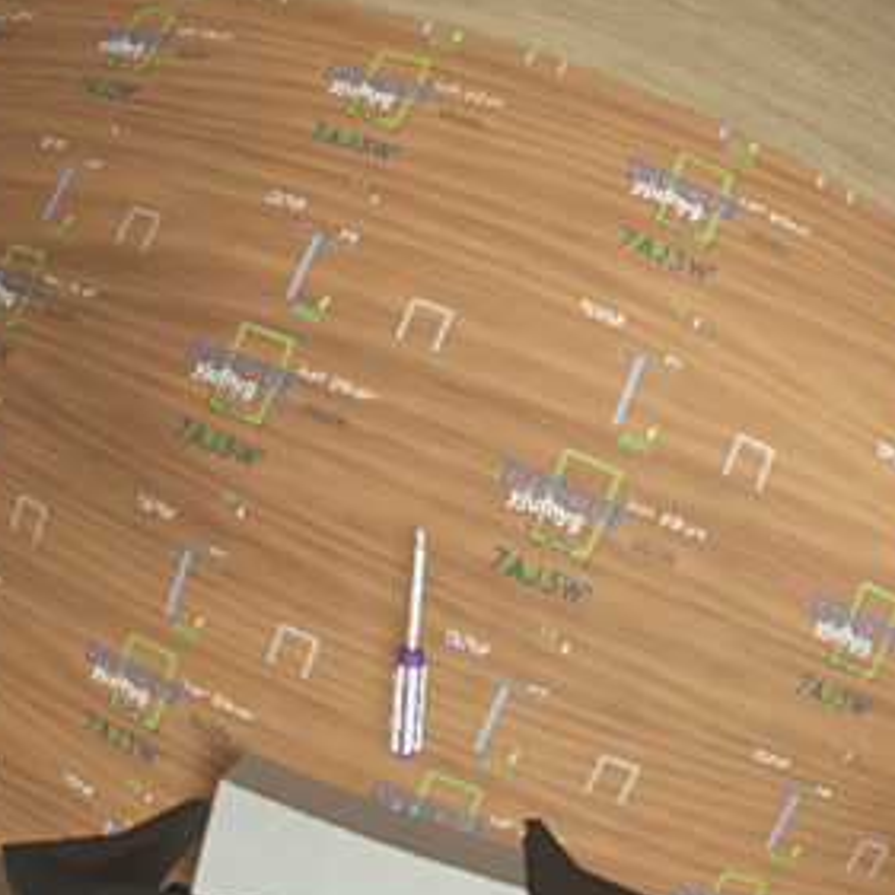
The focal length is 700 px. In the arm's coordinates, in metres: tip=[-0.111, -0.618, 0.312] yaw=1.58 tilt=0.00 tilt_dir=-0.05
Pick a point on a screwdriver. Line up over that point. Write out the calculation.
Screwdriver: pixel (409, 667)
Going straight down, the gripper lands at: (437, 635)
Error right in the image ≈ -0.013 m
Error up in the image ≈ -0.014 m
Image right, in the arm's axes = (cos(yaw), sin(yaw)) = (cos(1.58), sin(1.58)) = (-0.009, 1.000)
Image up, in the arm's axes = (-sin(yaw), cos(yaw)) = (-1.000, -0.009)
Move = error right × image right + error up × image up = -0.013 × (-0.009, 1.000) + (-0.014) × (-1.000, -0.009) = (0.014, -0.013) m
Goal = tip + move = (-0.111, -0.618) + (0.014, -0.013) = (-0.097, -0.631) m
Distance to move = √(0.014² + (-0.013)²) = 0.019 m
Lined up already (within 0.02 m)? 0.019 < 0.02, so yes
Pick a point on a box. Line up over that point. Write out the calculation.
Box: pixel (351, 855)
Going straight down, the gripper lands at: (437, 635)
Error right in the image ≈ -0.040 m
Error up in the image ≈ -0.106 m
Image right, in the arm's axes = (cos(yaw), sin(yaw)) = (cos(1.58), sin(1.58)) = (-0.009, 1.000)
Image up, in the arm's axes = (-sin(yaw), cos(yaw)) = (-1.000, -0.009)
Move = error right × image right + error up × image up = -0.040 × (-0.009, 1.000) + (-0.106) × (-1.000, -0.009) = (0.106, -0.039) m
Goal = tip + move = (-0.111, -0.618) + (0.106, -0.039) = (-0.005, -0.657) m
Distance to move = √(0.106² + (-0.039)²) = 0.113 m
Lined up already (within 0.02 m)? 0.113 ≥ 0.02, so no
